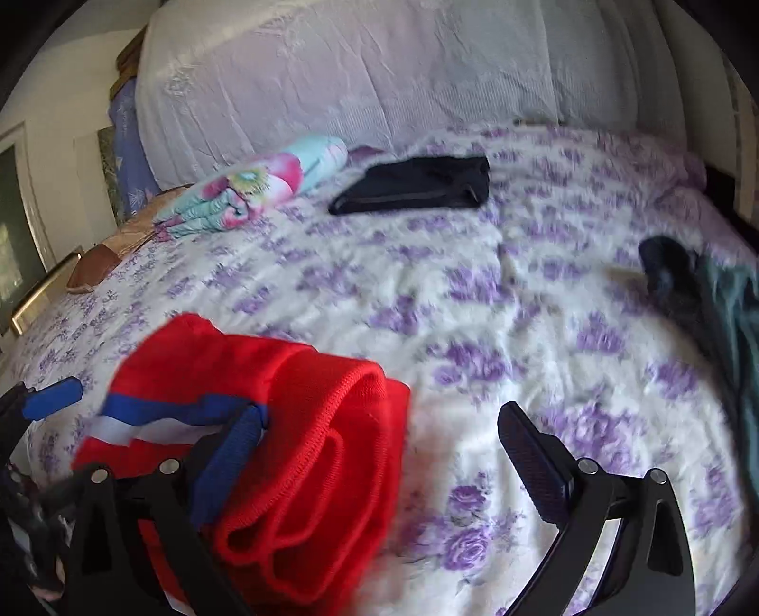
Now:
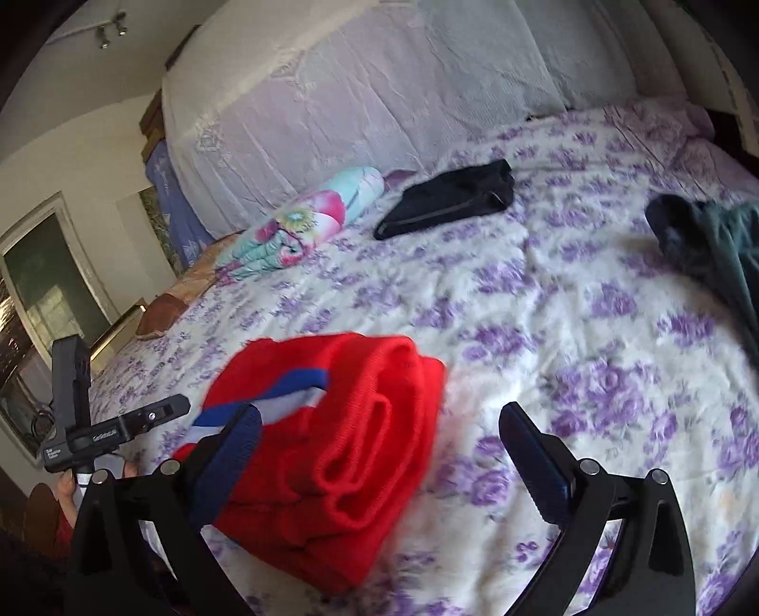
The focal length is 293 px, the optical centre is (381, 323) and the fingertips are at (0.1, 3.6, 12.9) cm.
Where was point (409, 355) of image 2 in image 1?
[375, 385]
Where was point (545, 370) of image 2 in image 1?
[529, 407]
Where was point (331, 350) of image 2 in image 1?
[281, 360]
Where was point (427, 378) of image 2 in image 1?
[392, 411]
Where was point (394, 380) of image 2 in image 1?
[352, 414]
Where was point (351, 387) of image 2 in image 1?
[306, 424]
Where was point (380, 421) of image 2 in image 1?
[330, 462]
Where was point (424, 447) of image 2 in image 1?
[386, 497]
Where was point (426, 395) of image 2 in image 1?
[391, 432]
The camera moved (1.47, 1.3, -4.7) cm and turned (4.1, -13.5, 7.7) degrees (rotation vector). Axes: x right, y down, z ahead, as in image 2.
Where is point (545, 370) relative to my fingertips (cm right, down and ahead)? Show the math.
In image 1: (529, 407)
Lens distortion: noticeable, but triangulation still works here
Corrected for the turn = (529, 407) rotated by (-4.1, 13.5, -7.7) degrees = (649, 417)
Disparity in x = 649 - 545 = 104 px
Pixels from centre = 649 - 381 = 268 px
Depth = (focal length · move right - pixels from centre · move ahead) / disparity = (293 · 1.47 - 268 · (-4.7)) / 104 = (430.71 - (-1259.6)) / 104 = 1690.31 / 104 = 16.3 cm
Right of the camera ≈ 10.4 cm
Down from the camera ≈ 3.0 cm
From the fingertips = (right, down, depth) - fingertips = (10.4, 3.0, 16.3) - (0.1, 3.6, 12.9) = (10.3, -0.6, 3.4) cm
Between the fingers? no
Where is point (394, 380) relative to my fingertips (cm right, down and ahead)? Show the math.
In image 1: (352, 414)
Lens distortion: small
Corrected for the turn = (352, 414) rotated by (-4.1, 13.5, -7.7) degrees = (436, 437)
Disparity in y = 437 - 380 = 57 px
Pixels from centre = 437 - 323 = 114 px
Depth = (focal length · move down - pixels from centre · move ahead) / disparity = (293 · 1.3 - 114 · (-4.7)) / 57 = (380.9 - (-535.8)) / 57 = 916.7 / 57 = 16.1 cm
Right of the camera = (x - centre x) · depth / focal length = (394 - 381) · 16.1 / 293 = 0.7 cm
Down from the camera = (y - centre y) · depth / focal length = (380 - 323) · 16.1 / 293 = 3.1 cm
From the fingertips = (right, down, depth) - fingertips = (0.7, 3.1, 16.1) - (0.1, 3.6, 12.9) = (0.6, -0.5, 3.2) cm
Between the fingers? no
